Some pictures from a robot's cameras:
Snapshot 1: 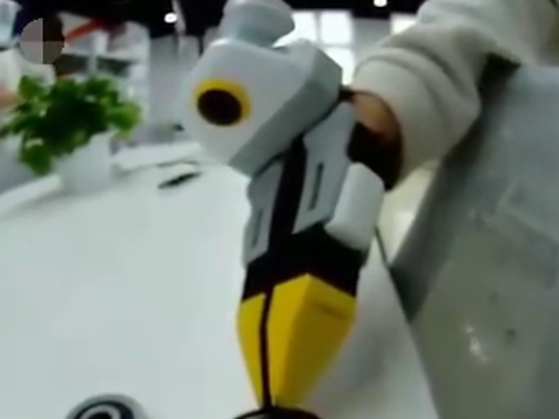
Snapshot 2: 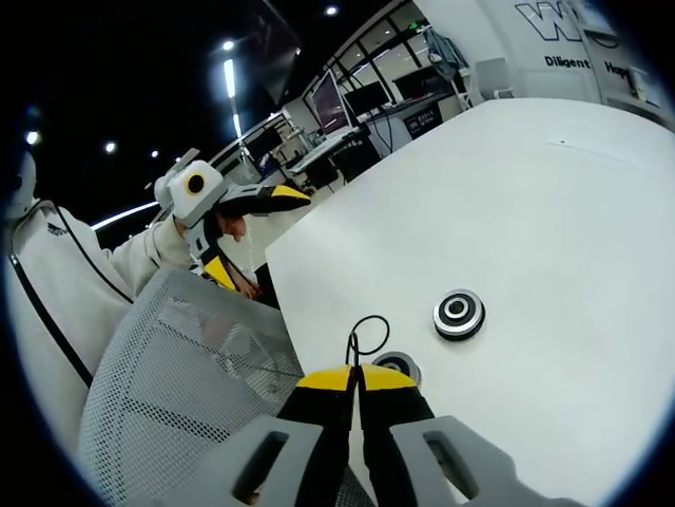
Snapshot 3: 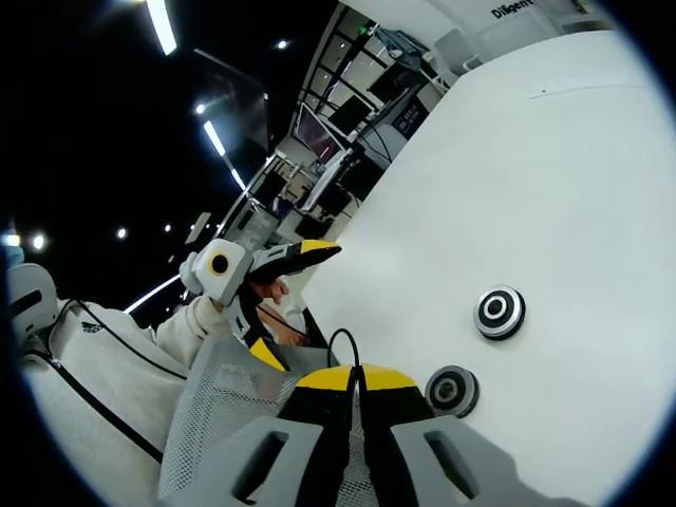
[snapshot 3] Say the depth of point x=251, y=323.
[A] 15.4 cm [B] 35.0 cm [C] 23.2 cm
[C] 23.2 cm

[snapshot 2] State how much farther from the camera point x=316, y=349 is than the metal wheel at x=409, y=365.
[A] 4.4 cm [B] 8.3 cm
[B] 8.3 cm

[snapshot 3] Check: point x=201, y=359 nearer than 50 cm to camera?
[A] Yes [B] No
[A] Yes

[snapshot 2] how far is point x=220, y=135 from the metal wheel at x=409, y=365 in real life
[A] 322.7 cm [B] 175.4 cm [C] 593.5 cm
[C] 593.5 cm

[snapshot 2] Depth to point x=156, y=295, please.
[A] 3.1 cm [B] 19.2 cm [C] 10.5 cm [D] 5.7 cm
[B] 19.2 cm

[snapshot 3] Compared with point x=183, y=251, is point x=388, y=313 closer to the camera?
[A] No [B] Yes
[B] Yes

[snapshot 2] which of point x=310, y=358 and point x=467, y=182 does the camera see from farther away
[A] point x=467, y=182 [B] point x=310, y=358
[A] point x=467, y=182

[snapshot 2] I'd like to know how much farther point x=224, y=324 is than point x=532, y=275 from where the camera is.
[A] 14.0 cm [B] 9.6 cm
[B] 9.6 cm

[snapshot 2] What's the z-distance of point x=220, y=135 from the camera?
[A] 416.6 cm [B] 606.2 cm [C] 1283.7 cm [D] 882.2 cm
[A] 416.6 cm

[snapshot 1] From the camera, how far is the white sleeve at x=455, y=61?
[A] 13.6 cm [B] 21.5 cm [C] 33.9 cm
[B] 21.5 cm

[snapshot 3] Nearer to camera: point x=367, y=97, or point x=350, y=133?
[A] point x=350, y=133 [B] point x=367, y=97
[A] point x=350, y=133

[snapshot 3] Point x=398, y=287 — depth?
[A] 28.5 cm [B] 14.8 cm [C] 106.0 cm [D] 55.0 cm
[A] 28.5 cm

